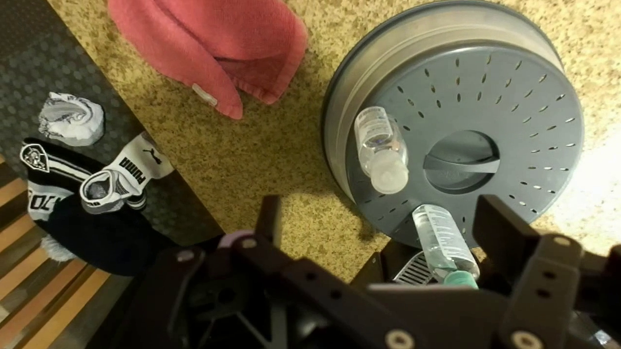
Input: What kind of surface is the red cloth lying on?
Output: A speckled tan countertop.
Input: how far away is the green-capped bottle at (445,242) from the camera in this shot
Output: 29.6 cm
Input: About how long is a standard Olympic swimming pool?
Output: An Olympic swimming pool is 50 metres long.
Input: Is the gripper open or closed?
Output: It looks open.
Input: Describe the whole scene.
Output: A dark gripper reaches over a speckled tan counter that holds a red cloth and a round grey vented lid or cover. Two small clear bottles lie on the cover, one with a white cap and one with a green cap. Off to the left, below the counter, are some black and white clothing items and wooden slats.
